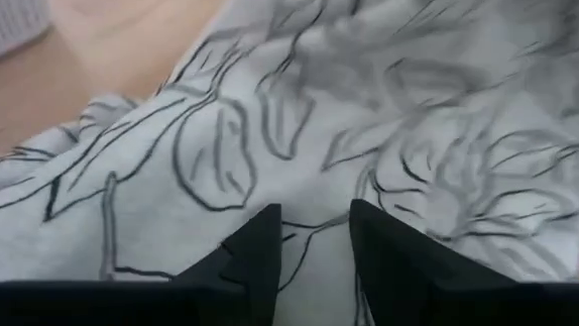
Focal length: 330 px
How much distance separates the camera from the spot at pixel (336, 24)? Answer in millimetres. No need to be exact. Approx. 158 millimeters
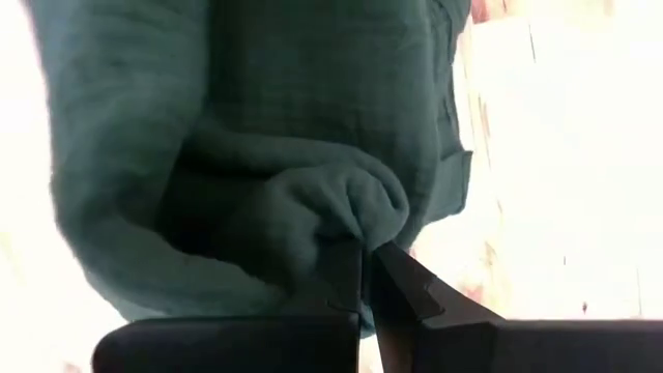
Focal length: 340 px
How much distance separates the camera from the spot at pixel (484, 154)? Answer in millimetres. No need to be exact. Approx. 216 millimeters
